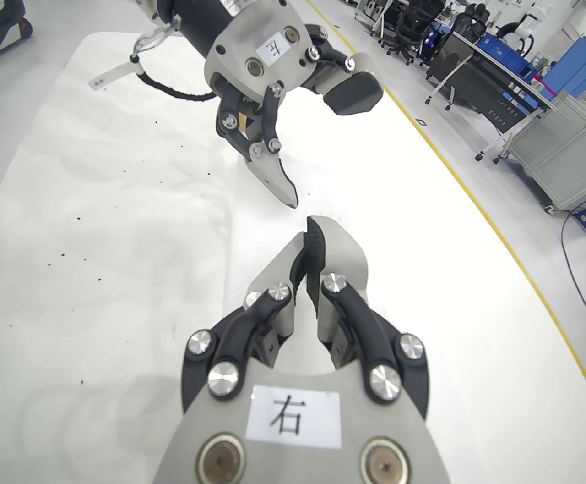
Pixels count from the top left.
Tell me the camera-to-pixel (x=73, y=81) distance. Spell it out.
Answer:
twenty-seven centimetres
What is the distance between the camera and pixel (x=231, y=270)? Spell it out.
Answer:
nineteen centimetres
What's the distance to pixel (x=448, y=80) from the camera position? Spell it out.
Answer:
two hundred fifty-seven centimetres
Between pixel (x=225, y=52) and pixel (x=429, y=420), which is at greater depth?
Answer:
pixel (x=429, y=420)
